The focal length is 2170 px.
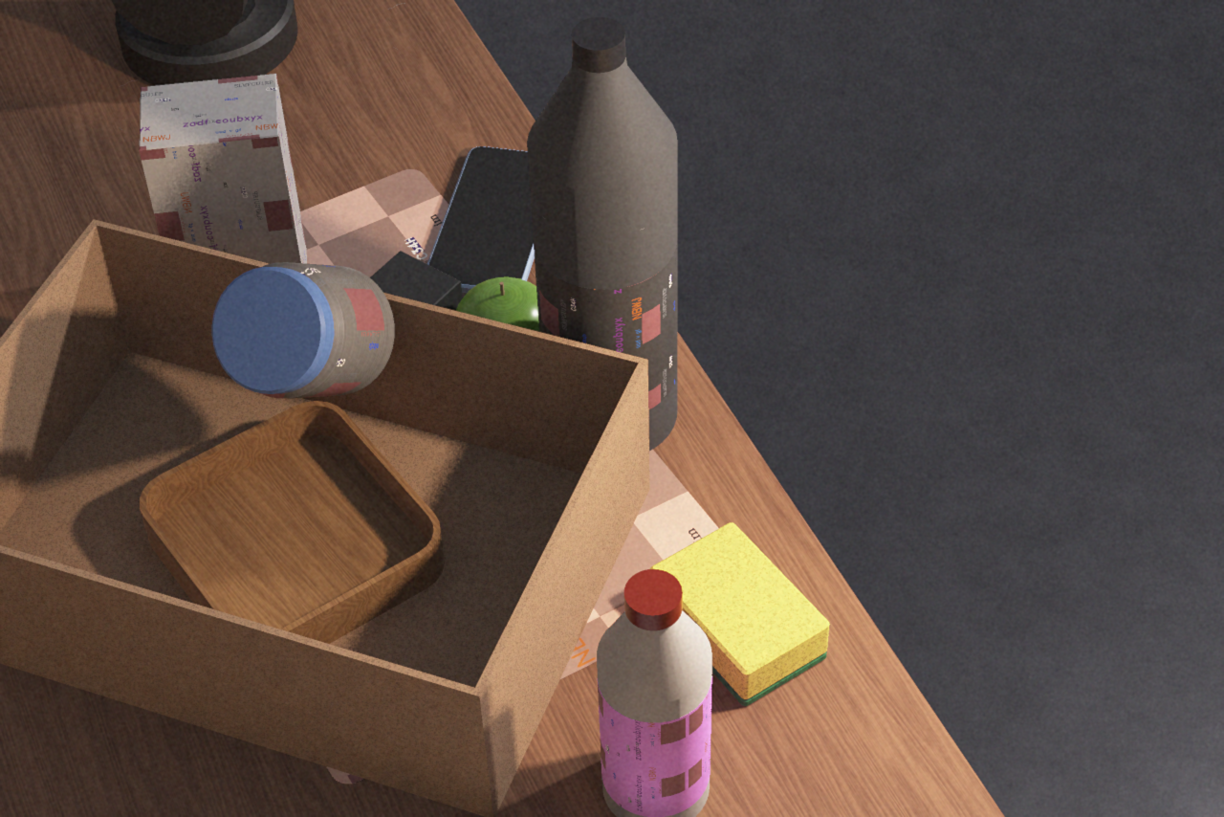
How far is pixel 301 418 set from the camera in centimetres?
140.5

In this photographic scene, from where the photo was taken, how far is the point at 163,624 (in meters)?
1.21

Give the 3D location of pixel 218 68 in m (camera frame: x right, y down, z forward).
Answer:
(-0.300, -0.259, 1.654)

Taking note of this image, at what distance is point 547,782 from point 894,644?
110.2 cm

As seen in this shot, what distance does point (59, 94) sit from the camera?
5.502 ft

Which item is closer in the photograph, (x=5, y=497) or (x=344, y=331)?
(x=344, y=331)

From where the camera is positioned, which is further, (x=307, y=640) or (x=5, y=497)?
(x=5, y=497)

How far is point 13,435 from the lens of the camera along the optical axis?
1363 millimetres

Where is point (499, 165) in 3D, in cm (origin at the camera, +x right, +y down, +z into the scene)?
(-8.3, -17.8, 159.5)

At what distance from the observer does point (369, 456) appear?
138.1cm

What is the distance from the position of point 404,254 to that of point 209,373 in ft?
0.50

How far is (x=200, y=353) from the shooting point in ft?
4.77

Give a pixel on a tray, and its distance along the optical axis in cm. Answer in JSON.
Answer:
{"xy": [295, 526], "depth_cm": 136.9}

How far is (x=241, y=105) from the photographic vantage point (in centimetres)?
141.2

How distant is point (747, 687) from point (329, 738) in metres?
0.24

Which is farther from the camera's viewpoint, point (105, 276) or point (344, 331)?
point (105, 276)

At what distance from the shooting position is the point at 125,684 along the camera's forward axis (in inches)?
50.05

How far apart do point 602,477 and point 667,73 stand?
5.745 ft

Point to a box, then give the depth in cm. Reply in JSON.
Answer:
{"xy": [222, 167], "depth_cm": 140.4}
